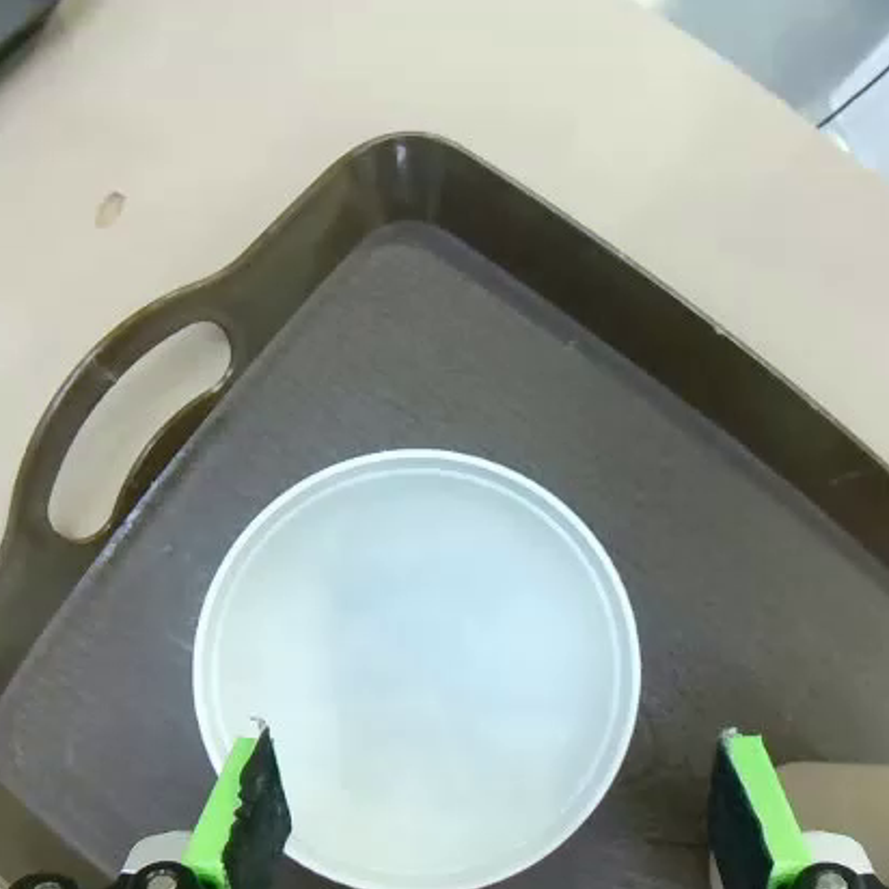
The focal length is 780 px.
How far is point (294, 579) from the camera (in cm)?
20.2
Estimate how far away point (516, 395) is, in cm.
26.2
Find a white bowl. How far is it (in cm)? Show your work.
Location: (415, 667)
Opposite edges: (273, 501), (567, 839)
Span in the image = sqrt((567 - 273)^2 + (839 - 501)^2) = 448 px
Physical span: about 11.6 cm
Depth = focal length * physical span / span in the image = 780 * 11.6 / 448 = 20.2 cm
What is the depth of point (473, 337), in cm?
26.3
